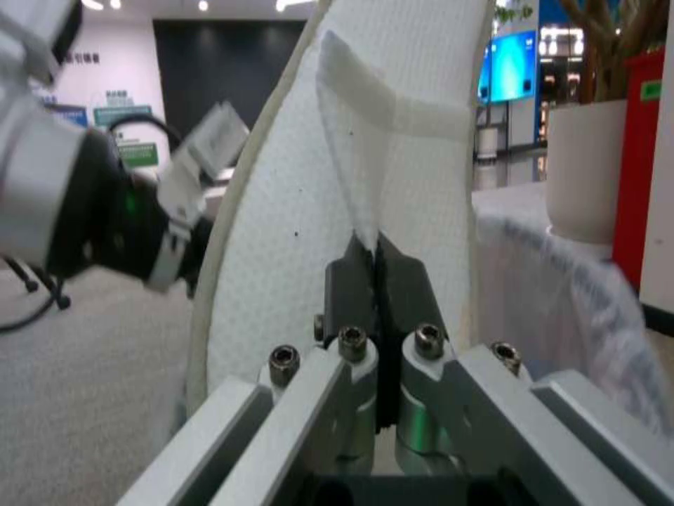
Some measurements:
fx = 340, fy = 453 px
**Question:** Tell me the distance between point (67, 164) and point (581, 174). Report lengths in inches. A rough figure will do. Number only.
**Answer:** 60

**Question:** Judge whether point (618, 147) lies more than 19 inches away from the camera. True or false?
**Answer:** true

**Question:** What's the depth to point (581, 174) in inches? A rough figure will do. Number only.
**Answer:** 49

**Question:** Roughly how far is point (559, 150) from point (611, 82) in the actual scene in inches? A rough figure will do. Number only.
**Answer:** 9

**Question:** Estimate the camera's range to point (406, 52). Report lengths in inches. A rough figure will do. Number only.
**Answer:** 7

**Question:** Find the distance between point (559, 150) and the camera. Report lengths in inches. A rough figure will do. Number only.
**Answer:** 52

